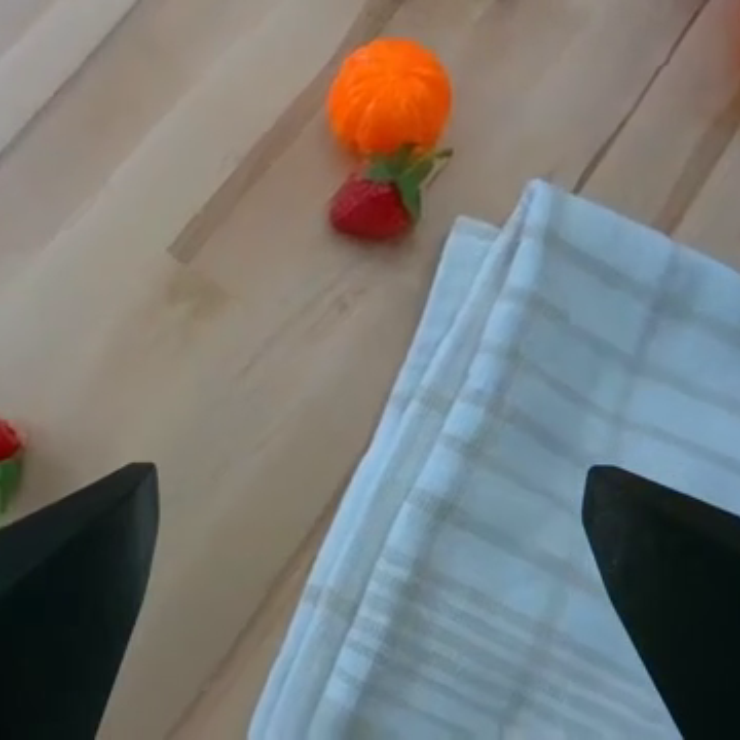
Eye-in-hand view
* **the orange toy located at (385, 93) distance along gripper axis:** 19.7 cm.
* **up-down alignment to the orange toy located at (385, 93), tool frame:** Up by 7.2 cm.
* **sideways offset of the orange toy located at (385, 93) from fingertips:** Right by 1.8 cm.
